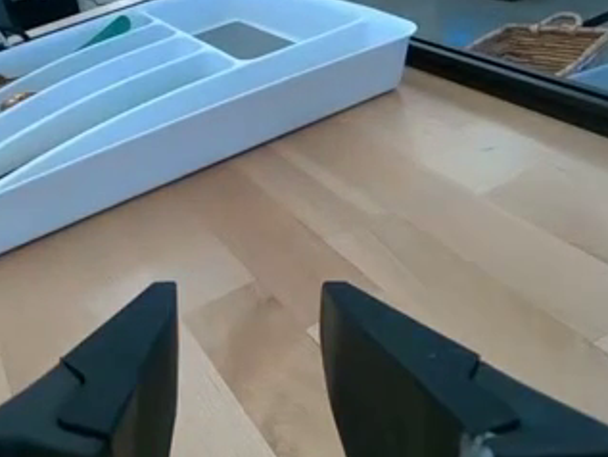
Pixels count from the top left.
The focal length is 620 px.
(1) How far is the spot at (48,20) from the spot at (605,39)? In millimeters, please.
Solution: 1952
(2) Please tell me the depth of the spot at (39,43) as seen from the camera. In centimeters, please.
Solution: 59.4
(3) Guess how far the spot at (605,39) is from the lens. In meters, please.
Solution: 2.074
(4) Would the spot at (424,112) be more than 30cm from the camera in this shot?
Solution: Yes
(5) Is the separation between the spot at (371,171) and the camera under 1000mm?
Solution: Yes
